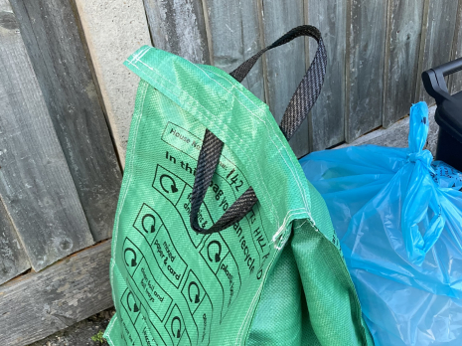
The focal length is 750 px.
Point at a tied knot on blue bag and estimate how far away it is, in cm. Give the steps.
Position in the image: (420, 191)
Edge pixels: (420, 101), (420, 264)
Size in pixels = 264 − 101 = 163 px
Physical size ≈ 27.2 cm
Distance = focal length × physical size / size in pixels = 750 × 27.2 / 163 = 125.2 cm
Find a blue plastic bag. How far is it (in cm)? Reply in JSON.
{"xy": [422, 260], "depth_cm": 123.7}
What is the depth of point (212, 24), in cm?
129.6
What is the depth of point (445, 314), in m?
1.265
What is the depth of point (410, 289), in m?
1.262
